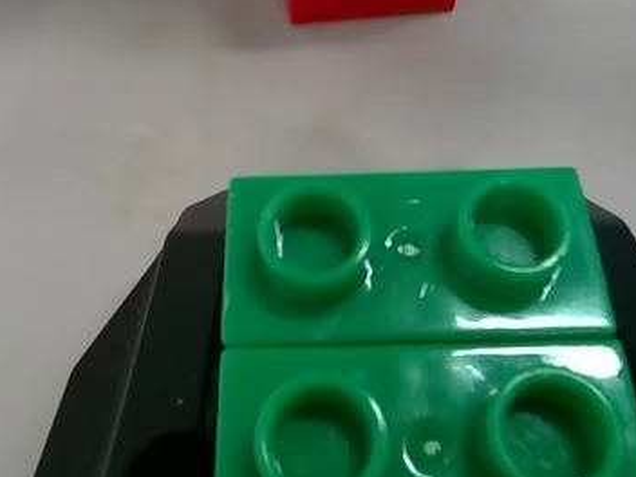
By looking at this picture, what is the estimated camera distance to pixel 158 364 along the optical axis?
0.068 metres

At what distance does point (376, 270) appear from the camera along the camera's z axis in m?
0.069

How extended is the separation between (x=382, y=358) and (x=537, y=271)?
1.7 cm

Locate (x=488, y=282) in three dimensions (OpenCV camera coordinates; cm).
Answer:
(1.6, 0.4, 6.7)

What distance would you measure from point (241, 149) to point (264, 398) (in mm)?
55

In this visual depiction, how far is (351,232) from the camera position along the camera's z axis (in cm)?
7.0

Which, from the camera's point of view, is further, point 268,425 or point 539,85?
point 539,85

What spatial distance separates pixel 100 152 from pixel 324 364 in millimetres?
60

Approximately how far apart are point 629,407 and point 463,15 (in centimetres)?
8.6

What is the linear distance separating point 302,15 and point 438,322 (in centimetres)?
7.5

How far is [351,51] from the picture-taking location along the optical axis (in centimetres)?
12.3

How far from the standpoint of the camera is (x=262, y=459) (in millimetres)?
59

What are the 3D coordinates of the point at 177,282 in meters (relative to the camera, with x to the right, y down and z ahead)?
(-0.015, 0.005, 0.076)

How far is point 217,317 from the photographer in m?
0.073

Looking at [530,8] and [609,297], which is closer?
[609,297]

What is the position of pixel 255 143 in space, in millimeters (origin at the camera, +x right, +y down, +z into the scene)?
(-10, -15, 111)

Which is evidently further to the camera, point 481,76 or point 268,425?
point 481,76

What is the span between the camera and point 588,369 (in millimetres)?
66

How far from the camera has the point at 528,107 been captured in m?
0.118

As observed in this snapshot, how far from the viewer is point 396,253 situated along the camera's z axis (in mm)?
70
